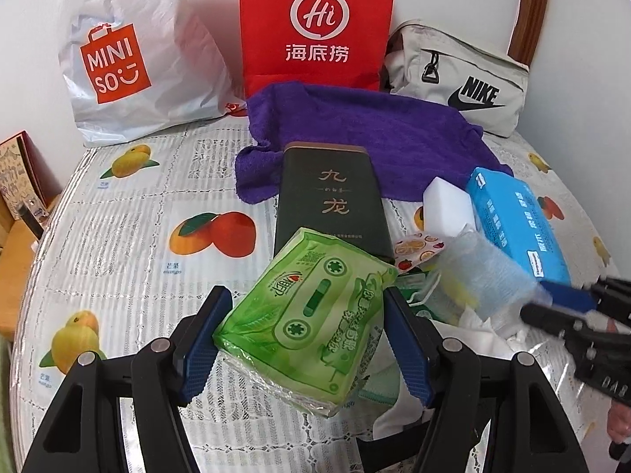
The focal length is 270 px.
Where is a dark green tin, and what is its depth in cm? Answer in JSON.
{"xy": [333, 196], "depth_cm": 19.5}
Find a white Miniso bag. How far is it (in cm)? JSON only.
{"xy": [132, 45], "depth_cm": 21.3}
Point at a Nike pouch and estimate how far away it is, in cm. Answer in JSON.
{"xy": [465, 86], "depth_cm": 39.0}
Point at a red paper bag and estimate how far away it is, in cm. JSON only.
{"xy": [314, 15], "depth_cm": 30.8}
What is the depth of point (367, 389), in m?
0.14
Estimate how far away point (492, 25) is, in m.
0.44
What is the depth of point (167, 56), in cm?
24.4
